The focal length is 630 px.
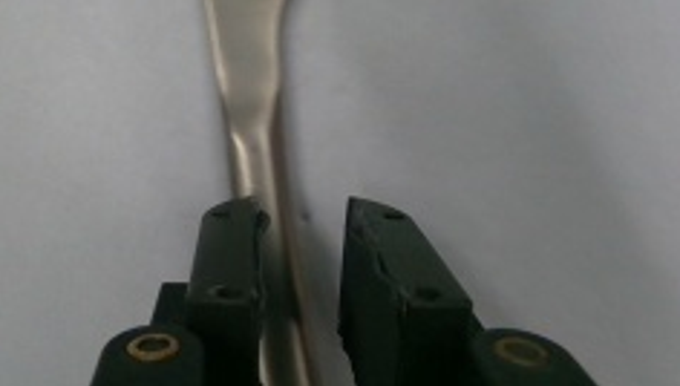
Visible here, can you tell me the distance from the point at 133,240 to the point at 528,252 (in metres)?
0.074

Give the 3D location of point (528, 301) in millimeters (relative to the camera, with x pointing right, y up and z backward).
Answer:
(35, -20, -124)

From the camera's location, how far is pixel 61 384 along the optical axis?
0.362 ft

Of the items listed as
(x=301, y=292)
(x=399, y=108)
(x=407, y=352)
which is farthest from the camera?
(x=399, y=108)

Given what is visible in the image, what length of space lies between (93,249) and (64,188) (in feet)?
0.041

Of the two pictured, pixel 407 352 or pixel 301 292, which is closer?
pixel 407 352

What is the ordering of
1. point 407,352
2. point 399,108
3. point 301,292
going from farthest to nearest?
point 399,108 → point 301,292 → point 407,352

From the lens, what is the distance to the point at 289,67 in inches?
4.61

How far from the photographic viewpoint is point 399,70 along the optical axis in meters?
0.120

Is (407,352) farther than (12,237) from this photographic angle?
No

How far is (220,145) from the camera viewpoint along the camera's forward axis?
0.377 feet

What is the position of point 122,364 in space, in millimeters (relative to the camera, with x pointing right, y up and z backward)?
(-23, -18, -62)

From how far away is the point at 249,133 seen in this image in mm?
115

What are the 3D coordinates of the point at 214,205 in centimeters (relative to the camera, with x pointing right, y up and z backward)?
(-2.0, -0.2, -9.5)

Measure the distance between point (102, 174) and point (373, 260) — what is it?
0.058 m

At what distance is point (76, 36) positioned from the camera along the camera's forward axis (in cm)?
11.1

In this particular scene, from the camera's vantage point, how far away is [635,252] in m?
0.127

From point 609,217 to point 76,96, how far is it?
0.102 meters

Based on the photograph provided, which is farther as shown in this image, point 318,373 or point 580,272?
point 580,272

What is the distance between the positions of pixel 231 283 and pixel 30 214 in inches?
2.26

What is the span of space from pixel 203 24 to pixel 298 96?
0.022 metres

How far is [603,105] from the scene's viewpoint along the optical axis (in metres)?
0.127

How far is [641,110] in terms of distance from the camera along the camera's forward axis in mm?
128
